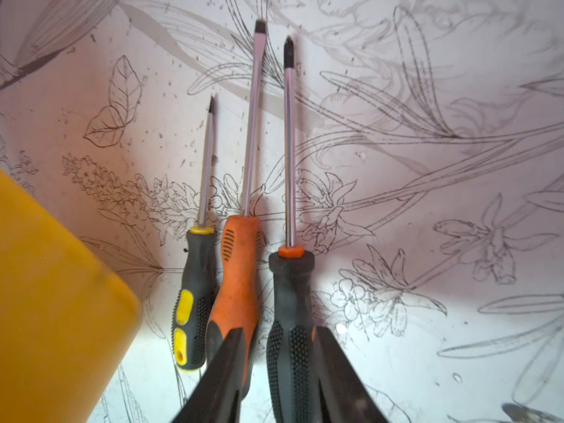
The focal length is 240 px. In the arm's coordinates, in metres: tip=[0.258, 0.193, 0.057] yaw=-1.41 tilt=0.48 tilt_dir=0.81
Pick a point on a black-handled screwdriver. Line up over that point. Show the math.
Black-handled screwdriver: at (289, 278)
Going straight down, the gripper lands at: (295, 311)
Offset right in the image ~ -0.004 m
Offset up in the image ~ 0.016 m
Image right, in the arm's axes = (cos(yaw), sin(yaw)) = (cos(-1.41), sin(-1.41)) = (0.160, -0.987)
Image up, in the arm's axes = (-sin(yaw), cos(yaw)) = (0.987, 0.160)
Move = offset right * image right + offset up * image up = -0.004 * (0.160, -0.987) + 0.016 * (0.987, 0.160) = (0.015, 0.007) m
Goal = tip + move = (0.258, 0.193) + (0.015, 0.007) = (0.273, 0.200) m
Length of the move = sqrt(0.015**2 + 0.007**2) = 0.017 m
Lined up before moving (within 0.02 m)? 0.017 < 0.02, so yes
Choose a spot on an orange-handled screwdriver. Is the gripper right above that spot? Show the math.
Orange-handled screwdriver: at (238, 278)
Going straight down, the gripper lands at: (295, 311)
Offset right in the image ~ -0.033 m
Offset up in the image ~ 0.011 m
Image right, in the arm's axes = (cos(yaw), sin(yaw)) = (cos(-1.41), sin(-1.41)) = (0.160, -0.987)
Image up, in the arm's axes = (-sin(yaw), cos(yaw)) = (0.987, 0.160)
Move = offset right * image right + offset up * image up = -0.033 * (0.160, -0.987) + 0.011 * (0.987, 0.160) = (0.006, 0.034) m
Goal = tip + move = (0.258, 0.193) + (0.006, 0.034) = (0.264, 0.227) m
Length of the move = sqrt(0.006**2 + 0.034**2) = 0.035 m
Lined up (within 0.02 m)? 0.035 >= 0.02, so no
